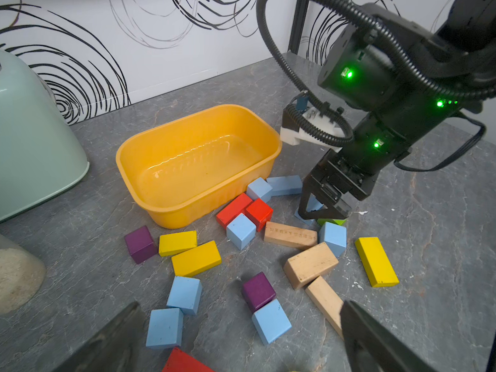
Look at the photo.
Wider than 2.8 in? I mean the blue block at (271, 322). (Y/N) N
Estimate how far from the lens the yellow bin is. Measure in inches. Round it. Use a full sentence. The photo places the yellow bin at a depth of 15 in.
